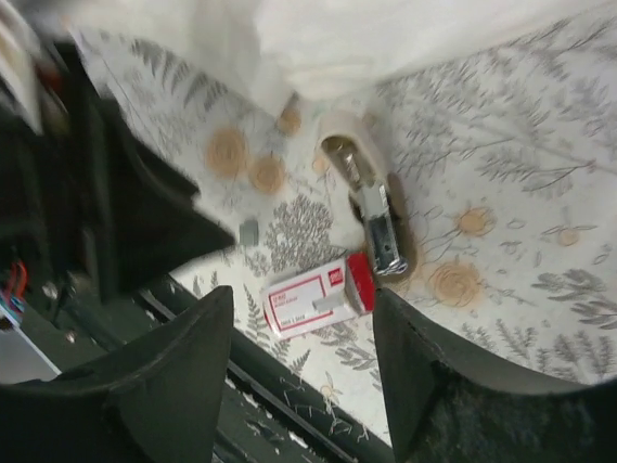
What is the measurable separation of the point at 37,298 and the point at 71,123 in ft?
1.086

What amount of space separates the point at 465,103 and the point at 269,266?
16.6 cm

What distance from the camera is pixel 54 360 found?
0.416m

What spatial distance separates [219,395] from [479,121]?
0.204 m

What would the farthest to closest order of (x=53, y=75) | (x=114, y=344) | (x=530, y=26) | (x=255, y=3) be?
1. (x=114, y=344)
2. (x=255, y=3)
3. (x=530, y=26)
4. (x=53, y=75)

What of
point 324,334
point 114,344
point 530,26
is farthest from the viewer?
point 114,344

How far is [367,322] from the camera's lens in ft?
0.907

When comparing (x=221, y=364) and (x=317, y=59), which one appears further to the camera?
(x=317, y=59)

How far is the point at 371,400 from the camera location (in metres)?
0.277

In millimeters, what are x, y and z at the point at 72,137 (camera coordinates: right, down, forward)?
(-95, -38, 170)

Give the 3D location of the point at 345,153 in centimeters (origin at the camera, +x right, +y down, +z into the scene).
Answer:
(1.9, -3.9, 21.7)

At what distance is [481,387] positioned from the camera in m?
0.064

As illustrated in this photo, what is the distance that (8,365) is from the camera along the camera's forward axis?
459mm

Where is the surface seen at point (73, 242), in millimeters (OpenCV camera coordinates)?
(-108, 5, 193)

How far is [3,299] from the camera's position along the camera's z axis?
18.03 inches

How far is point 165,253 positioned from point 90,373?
0.154 m

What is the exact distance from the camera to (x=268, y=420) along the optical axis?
312mm

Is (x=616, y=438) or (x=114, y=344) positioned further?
(x=114, y=344)

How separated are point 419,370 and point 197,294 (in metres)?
0.273

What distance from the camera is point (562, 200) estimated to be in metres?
0.226

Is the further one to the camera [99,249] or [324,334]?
[324,334]

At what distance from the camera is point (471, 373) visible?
0.075 metres

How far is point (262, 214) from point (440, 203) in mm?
124
